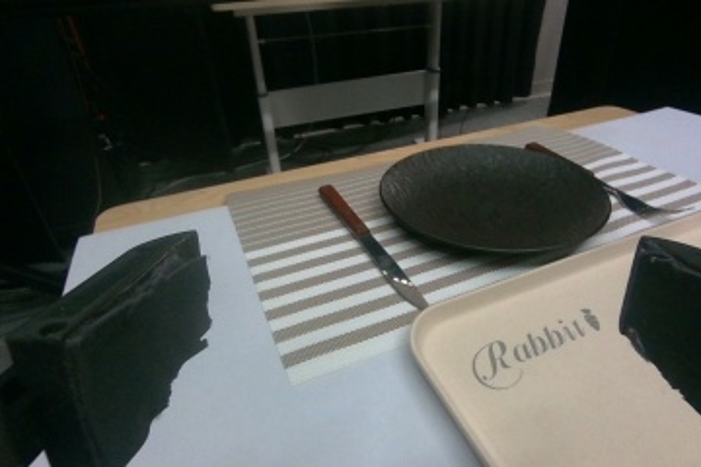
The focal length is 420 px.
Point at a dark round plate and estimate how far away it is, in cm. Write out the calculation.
Pixel: (481, 197)
Edge pixels: (382, 198), (608, 198)
Apparent size = 608 - 382 = 226 px
Real size: about 20.2 cm
Distance = focal length * real size / apparent size = 420 * 20.2 / 226 = 37.5 cm
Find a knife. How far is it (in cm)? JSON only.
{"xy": [396, 277], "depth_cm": 32.6}
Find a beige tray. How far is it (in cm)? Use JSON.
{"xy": [569, 403], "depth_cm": 23.0}
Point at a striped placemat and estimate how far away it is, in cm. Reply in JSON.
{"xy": [341, 318], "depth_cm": 29.3}
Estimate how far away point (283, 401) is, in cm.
24.0
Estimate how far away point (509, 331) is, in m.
0.274
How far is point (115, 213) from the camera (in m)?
0.477
